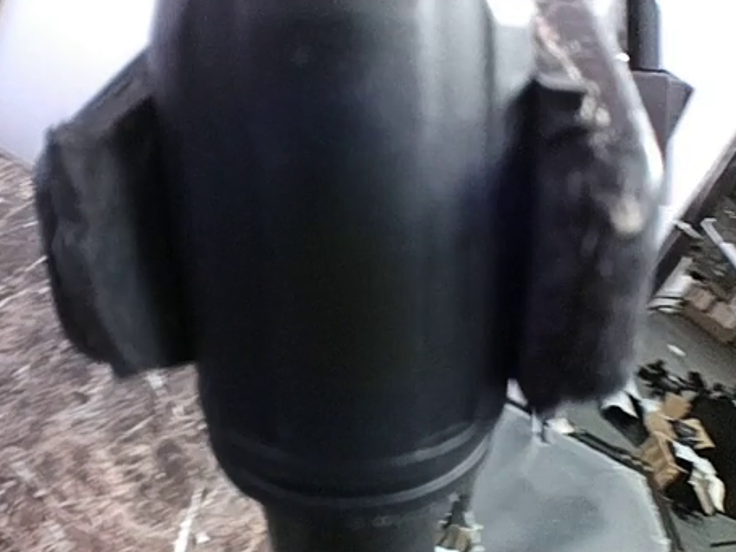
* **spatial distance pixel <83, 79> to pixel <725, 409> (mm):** 3807
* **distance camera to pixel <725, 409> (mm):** 3047
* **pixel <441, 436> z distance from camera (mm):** 50
